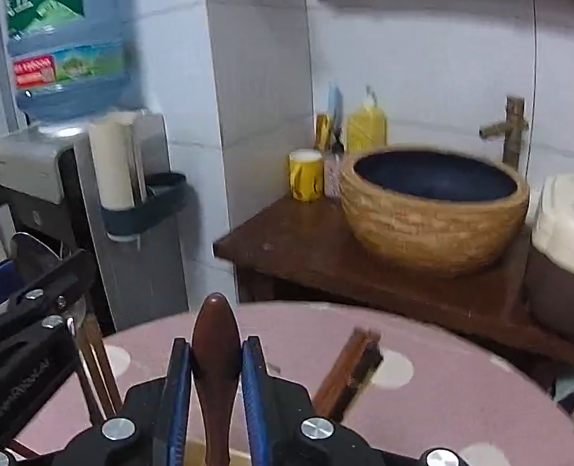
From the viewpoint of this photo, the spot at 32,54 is 62.9 centimeters away.
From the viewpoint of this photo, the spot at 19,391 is 8.9 centimeters away.
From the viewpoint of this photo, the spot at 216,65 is 74.4 centimeters away.
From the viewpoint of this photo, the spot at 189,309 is 109.3 centimeters away.
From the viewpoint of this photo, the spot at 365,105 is 97.5 centimeters away.
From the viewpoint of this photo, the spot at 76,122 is 73.7 centimeters away.
